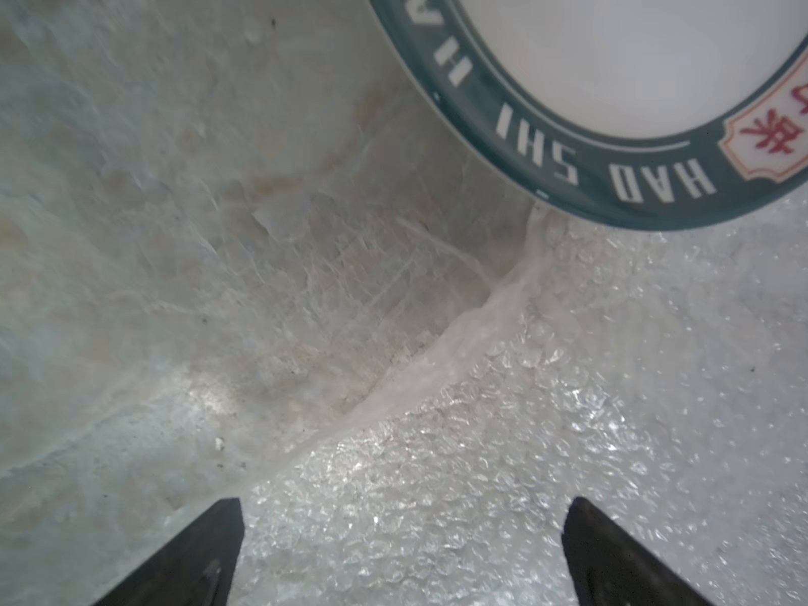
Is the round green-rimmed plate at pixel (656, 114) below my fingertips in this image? no
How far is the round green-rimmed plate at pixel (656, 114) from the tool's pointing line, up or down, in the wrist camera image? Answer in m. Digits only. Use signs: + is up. +0.090
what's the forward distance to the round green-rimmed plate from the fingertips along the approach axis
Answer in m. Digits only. 0.062
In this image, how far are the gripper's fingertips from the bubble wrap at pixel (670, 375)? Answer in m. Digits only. 0.132
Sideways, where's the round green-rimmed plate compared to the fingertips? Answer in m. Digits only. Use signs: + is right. +0.081
